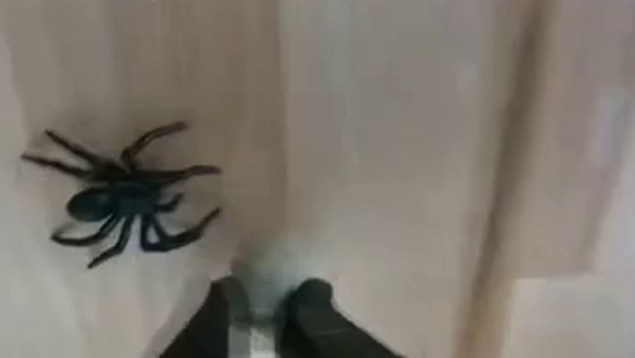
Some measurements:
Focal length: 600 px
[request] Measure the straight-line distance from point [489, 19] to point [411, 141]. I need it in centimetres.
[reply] 2.2 cm
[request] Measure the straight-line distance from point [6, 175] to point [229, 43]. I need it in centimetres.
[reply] 4.4 cm
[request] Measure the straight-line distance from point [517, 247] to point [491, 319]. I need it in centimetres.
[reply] 1.7 cm
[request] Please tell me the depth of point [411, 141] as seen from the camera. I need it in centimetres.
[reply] 10.4 cm
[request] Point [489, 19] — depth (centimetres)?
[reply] 9.7 cm
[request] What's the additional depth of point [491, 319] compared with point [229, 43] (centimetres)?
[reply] 3.2 cm
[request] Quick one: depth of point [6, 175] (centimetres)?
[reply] 9.5 cm
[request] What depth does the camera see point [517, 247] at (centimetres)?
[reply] 11.7 cm
